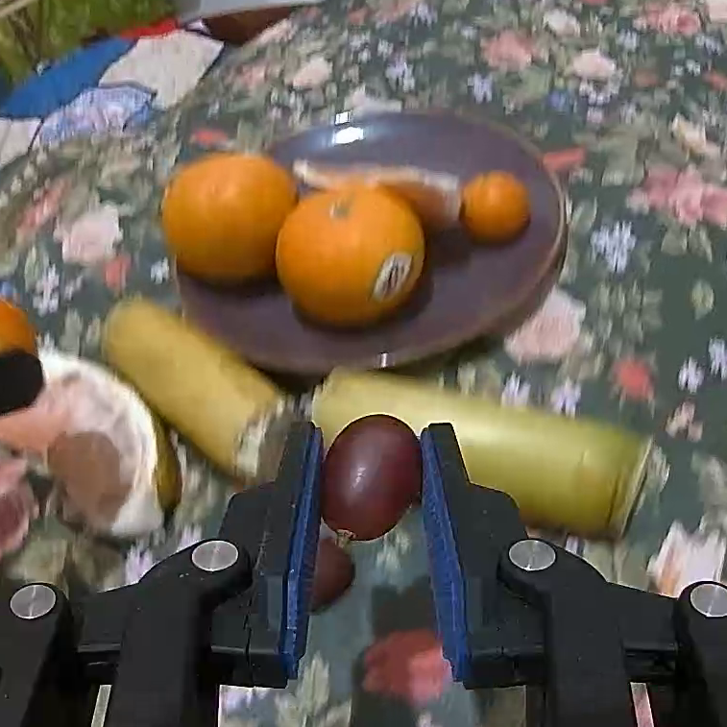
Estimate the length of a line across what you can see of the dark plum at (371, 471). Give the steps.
True size ≈ 2.7 cm
Endpoints: (371, 415), (371, 540)
Apparent size = 540 - 415 = 125 px
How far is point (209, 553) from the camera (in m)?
0.077
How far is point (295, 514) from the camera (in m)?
0.088
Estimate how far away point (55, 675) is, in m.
0.056
